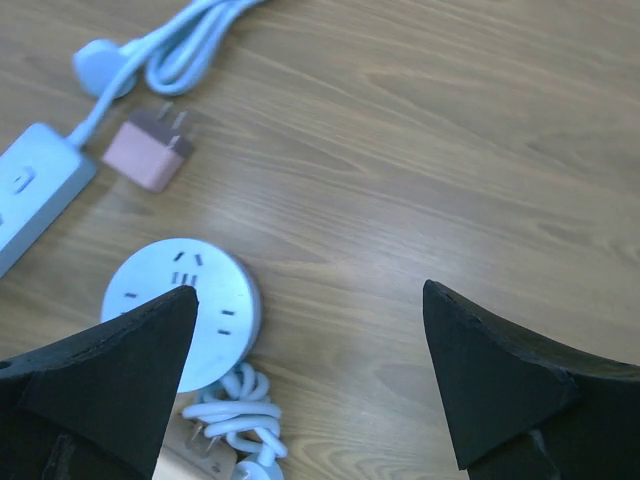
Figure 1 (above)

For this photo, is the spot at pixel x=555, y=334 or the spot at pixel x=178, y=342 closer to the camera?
spot at pixel x=178, y=342

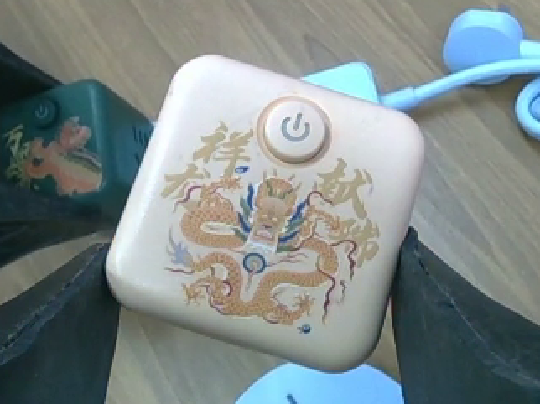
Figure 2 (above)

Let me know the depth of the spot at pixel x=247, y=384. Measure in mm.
328

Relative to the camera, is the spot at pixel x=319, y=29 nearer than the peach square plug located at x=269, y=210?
no

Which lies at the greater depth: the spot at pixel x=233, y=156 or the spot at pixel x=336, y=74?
spot at pixel x=336, y=74

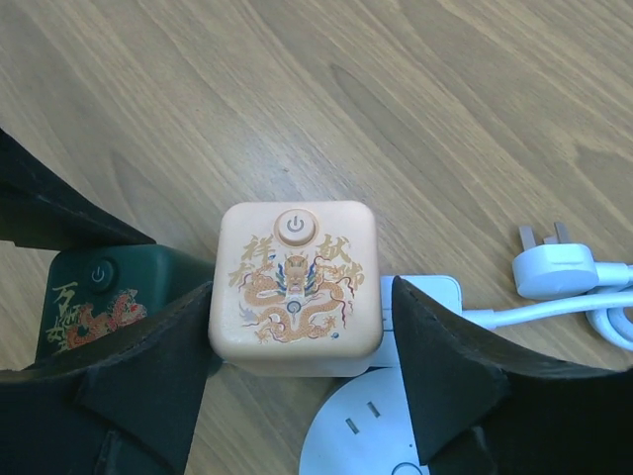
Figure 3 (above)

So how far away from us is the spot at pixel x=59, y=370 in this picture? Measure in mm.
71

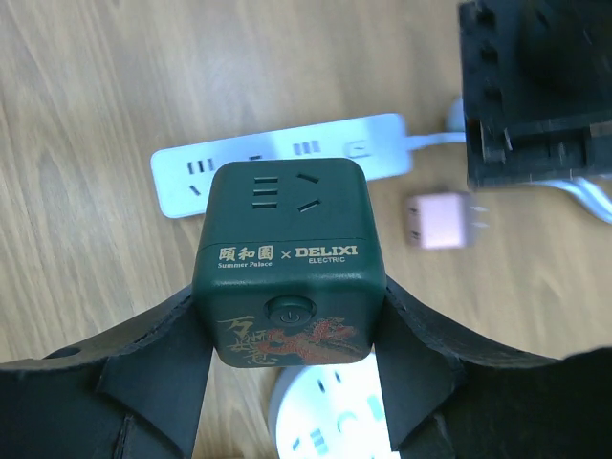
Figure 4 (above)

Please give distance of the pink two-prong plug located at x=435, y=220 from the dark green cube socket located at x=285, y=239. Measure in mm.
186

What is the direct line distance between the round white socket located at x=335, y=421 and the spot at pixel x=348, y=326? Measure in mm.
163

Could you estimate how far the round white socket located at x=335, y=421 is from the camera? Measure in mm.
255

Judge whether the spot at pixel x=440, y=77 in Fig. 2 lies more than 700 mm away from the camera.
no

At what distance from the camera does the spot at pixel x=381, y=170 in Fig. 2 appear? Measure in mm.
134

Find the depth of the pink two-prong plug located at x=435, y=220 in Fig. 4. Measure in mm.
275

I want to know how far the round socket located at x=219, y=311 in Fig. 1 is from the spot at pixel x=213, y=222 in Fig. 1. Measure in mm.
71

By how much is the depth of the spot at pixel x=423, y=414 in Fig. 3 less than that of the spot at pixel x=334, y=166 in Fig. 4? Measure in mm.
32

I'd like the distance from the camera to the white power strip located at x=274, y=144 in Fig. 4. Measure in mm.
250

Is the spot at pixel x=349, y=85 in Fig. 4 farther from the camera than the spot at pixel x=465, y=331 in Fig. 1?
yes

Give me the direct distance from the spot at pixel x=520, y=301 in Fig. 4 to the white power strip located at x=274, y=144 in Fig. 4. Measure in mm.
247

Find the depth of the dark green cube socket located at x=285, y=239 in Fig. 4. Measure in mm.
118

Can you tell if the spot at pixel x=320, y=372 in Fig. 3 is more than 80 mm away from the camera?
yes

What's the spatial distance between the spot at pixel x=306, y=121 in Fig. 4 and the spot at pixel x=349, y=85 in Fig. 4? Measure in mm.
45

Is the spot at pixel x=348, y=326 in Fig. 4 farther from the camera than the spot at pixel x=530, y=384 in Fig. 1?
yes

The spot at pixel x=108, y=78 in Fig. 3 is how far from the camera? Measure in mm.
273

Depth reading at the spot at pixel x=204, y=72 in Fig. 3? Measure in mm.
264

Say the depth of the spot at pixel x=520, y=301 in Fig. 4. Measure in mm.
322

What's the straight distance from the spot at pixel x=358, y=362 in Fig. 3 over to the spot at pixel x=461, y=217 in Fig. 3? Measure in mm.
129

